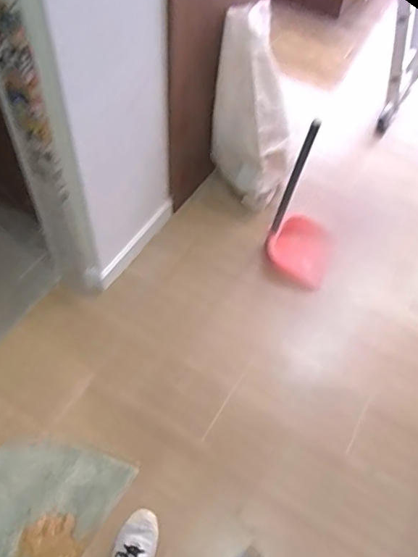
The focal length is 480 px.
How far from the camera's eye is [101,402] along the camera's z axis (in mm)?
1473

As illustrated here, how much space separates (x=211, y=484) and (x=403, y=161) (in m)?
1.804

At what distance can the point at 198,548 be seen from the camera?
127.2 centimetres

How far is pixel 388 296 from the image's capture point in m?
1.738

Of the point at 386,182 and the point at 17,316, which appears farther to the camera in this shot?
the point at 386,182

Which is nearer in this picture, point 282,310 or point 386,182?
point 282,310

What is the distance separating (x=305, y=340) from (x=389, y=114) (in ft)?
4.672

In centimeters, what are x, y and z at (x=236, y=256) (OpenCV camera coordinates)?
(10.3, -8.1, 177.5)

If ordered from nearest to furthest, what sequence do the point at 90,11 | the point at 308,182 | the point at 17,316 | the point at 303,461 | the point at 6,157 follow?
the point at 90,11 < the point at 303,461 < the point at 17,316 < the point at 6,157 < the point at 308,182

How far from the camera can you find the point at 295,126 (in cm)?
205.6

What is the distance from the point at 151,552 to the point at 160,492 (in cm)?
24.2

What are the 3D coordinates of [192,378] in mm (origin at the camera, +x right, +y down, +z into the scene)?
(-52, 315, 1510)

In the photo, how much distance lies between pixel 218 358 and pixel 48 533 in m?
1.241

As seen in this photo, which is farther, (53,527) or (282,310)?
(282,310)

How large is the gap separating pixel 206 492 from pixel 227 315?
1.784 feet

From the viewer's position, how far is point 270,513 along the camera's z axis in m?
1.344

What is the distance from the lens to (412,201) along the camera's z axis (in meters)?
2.183

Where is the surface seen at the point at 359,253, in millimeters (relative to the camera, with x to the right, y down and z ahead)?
(624, -105, 1964)

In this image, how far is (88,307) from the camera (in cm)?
159.4

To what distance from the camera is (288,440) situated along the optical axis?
1.408 metres

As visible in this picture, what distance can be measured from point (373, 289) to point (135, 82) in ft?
3.569

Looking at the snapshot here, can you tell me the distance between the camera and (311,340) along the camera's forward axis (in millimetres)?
1613

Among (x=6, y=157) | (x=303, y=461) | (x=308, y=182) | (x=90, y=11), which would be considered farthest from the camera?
(x=308, y=182)
